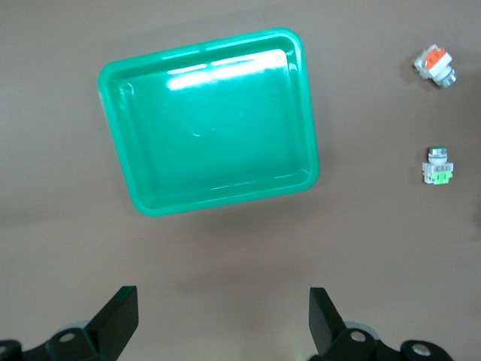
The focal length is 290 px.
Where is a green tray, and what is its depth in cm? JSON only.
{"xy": [209, 119], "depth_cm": 50.4}
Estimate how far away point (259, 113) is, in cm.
50.0
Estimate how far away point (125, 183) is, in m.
0.53
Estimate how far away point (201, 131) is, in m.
0.51
